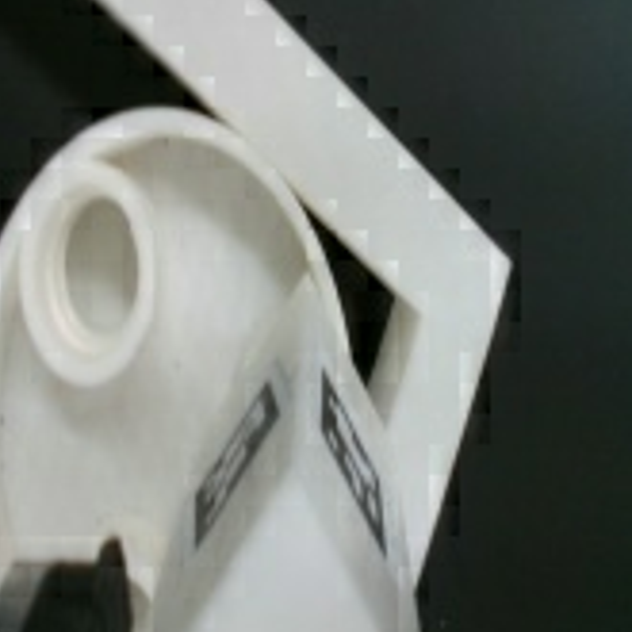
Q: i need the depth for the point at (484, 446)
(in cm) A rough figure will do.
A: Estimated at 20 centimeters.
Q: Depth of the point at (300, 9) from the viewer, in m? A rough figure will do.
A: Roughly 0.19 meters from the viewpoint.
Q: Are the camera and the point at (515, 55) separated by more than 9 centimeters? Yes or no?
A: yes
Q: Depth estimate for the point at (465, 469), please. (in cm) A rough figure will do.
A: Depth: 20 centimeters.
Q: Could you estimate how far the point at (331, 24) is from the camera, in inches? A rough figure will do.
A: About 7 inches.
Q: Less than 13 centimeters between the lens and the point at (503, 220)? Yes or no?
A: no
